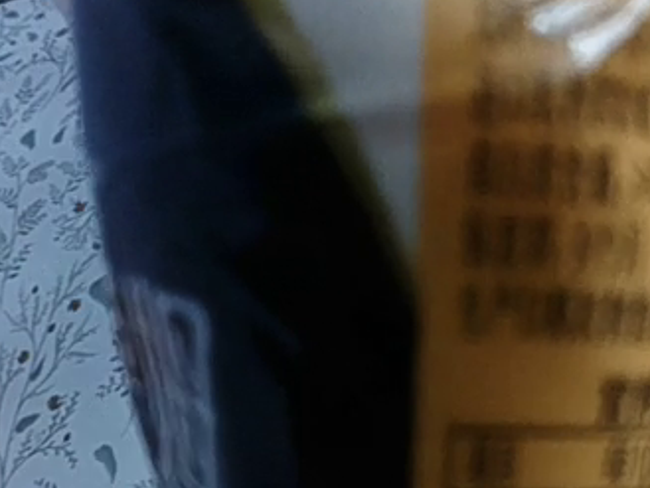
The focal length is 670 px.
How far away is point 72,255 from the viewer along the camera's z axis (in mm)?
512

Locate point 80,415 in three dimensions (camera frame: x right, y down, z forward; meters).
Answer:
(-0.169, 0.115, 0.430)

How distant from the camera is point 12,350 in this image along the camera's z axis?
475 millimetres

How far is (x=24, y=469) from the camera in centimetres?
41.6

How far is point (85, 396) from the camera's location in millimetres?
438

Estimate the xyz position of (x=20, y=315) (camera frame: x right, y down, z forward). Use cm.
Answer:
(-24.0, 5.3, 49.3)

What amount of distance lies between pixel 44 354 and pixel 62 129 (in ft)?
0.79

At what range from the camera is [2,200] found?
0.57 meters

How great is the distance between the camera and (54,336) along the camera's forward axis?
473 mm

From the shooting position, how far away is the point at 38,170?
0.58 metres

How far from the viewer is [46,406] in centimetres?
44.1

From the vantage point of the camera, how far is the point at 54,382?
0.45 metres

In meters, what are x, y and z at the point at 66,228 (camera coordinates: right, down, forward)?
(-0.214, -0.015, 0.532)
